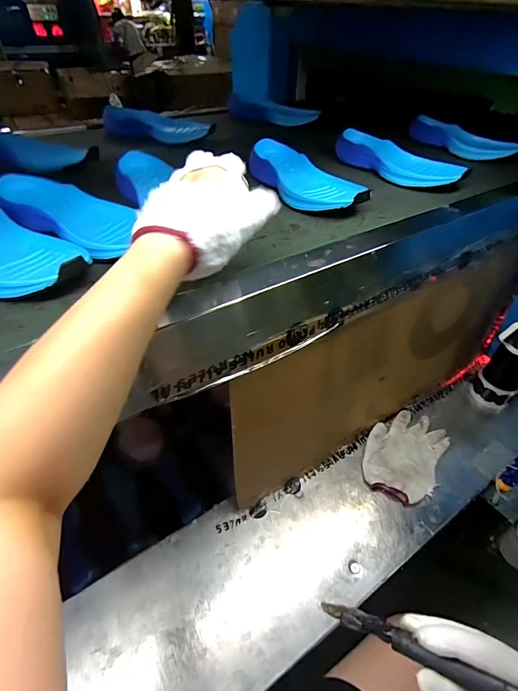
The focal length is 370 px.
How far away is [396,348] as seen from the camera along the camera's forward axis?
641 millimetres

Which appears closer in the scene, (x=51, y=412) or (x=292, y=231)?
(x=51, y=412)

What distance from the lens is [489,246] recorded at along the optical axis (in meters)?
0.63

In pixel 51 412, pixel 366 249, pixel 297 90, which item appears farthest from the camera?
pixel 297 90

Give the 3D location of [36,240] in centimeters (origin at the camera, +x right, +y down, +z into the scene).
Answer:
(-25.5, -12.0, 42.8)

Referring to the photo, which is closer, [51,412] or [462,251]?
[51,412]

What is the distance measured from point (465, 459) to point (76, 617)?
681 millimetres

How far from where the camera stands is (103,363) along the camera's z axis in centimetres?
23.8

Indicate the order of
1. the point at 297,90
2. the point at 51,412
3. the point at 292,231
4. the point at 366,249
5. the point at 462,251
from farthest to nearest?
the point at 297,90 → the point at 462,251 → the point at 292,231 → the point at 366,249 → the point at 51,412

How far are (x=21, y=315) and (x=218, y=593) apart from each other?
1.504 feet

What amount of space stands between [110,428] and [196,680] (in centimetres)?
42.0

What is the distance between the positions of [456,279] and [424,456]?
32.5 cm

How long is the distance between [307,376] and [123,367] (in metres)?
0.32

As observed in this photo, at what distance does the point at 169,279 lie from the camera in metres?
0.27

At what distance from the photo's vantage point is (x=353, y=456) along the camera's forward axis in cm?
70.5

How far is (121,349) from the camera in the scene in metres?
0.25

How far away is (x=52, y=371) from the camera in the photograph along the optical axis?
0.716ft

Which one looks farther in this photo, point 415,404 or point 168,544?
point 415,404

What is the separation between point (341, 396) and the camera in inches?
23.99

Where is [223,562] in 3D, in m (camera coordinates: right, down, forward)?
(-0.053, 0.330, 0.566)

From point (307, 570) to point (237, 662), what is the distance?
0.479 feet

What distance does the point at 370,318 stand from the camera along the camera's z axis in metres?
0.54

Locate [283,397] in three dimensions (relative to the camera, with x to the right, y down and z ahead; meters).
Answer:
(0.035, 0.074, 0.530)
